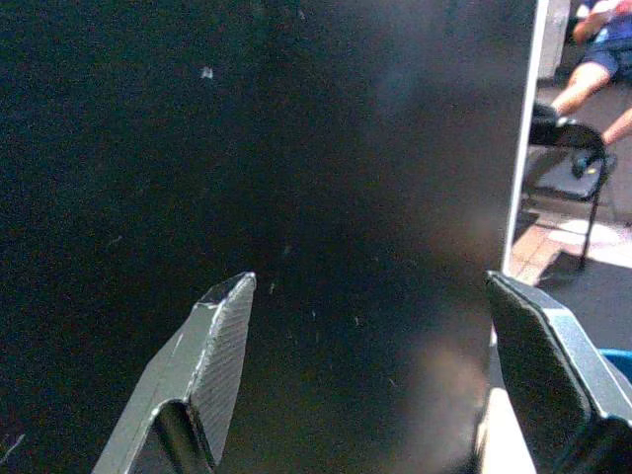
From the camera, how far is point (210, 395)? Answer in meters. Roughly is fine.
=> 0.08 meters
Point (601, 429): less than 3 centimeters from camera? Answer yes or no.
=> no
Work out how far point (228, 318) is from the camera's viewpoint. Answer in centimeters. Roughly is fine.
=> 9 centimeters
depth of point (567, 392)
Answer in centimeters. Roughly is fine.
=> 7 centimeters
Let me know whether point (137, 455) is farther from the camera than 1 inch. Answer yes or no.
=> yes
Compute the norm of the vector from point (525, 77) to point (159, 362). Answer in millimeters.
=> 600 millimeters
